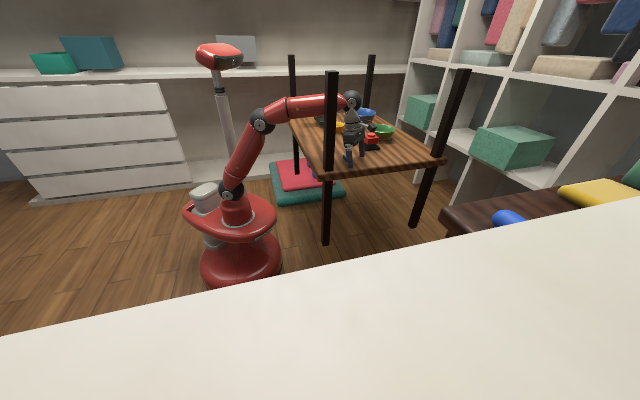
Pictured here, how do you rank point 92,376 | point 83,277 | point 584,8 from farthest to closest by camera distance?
1. point 83,277
2. point 584,8
3. point 92,376

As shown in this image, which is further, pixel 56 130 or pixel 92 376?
pixel 56 130

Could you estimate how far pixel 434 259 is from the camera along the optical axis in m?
0.185

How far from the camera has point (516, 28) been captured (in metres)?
1.327

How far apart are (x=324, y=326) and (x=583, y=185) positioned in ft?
2.240

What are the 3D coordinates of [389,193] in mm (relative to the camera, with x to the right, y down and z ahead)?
(673, -63, 2201)

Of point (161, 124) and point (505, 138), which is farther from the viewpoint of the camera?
point (161, 124)

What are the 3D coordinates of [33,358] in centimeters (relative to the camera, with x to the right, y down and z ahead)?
(-15.8, 8.7, 12.5)

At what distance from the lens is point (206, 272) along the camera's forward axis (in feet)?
4.098

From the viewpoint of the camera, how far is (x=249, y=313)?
0.147 metres

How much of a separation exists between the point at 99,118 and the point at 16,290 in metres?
1.220

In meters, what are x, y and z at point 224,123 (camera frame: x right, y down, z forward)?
(-0.449, -0.359, 1.068)

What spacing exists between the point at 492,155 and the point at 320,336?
5.631 feet

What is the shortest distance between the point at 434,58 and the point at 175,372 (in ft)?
7.822

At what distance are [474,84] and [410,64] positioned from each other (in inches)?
22.62

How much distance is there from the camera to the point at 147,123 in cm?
183.1

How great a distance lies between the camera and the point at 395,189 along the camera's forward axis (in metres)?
2.261

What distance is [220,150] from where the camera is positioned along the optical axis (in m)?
2.597

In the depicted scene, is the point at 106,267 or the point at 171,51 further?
the point at 171,51

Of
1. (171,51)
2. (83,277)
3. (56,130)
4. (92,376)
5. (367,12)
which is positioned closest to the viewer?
(92,376)

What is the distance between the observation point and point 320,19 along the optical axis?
7.077 feet

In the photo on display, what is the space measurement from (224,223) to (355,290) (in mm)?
1103

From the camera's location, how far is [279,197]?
1970mm
